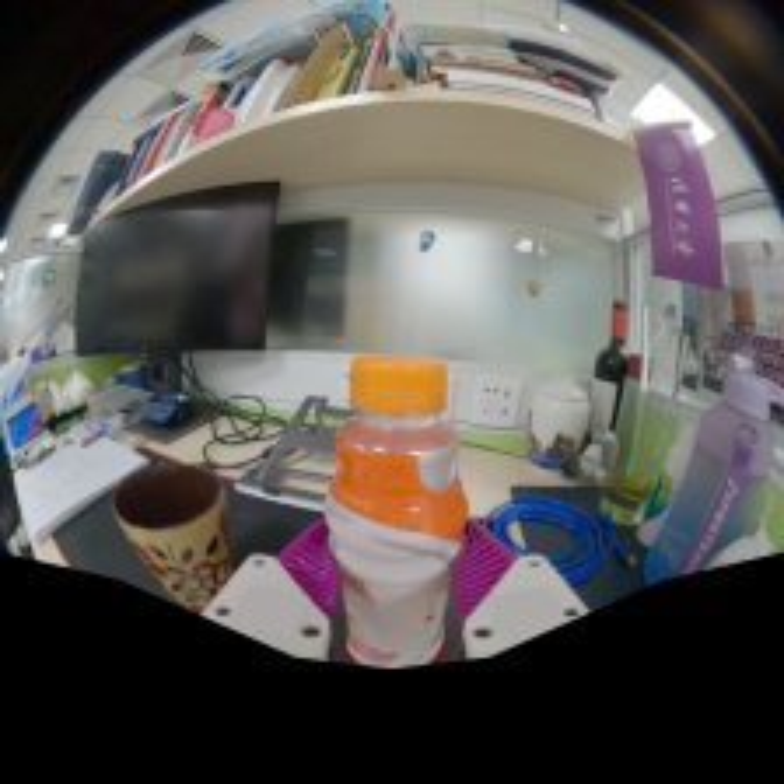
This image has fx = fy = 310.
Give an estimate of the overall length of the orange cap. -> 1.2 inches
